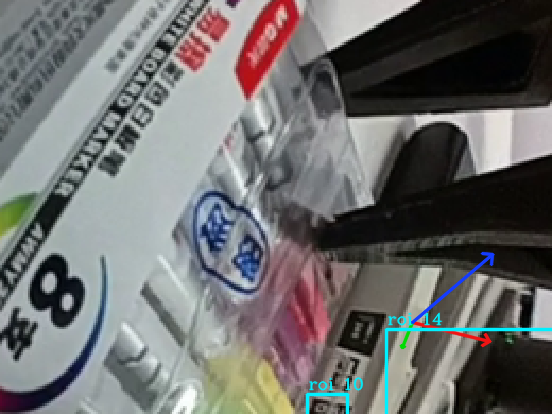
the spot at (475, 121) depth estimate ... 42.3 centimetres
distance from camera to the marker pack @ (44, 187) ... 7.6 centimetres
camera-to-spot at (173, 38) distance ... 9.3 centimetres
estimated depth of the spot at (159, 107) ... 9.2 centimetres
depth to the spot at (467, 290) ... 27.5 centimetres
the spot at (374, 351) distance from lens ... 21.3 centimetres
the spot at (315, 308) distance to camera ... 15.4 centimetres
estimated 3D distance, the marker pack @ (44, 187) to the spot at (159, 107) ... 2.2 centimetres
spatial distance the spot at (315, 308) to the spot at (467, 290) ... 14.1 centimetres
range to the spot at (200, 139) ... 10.0 centimetres
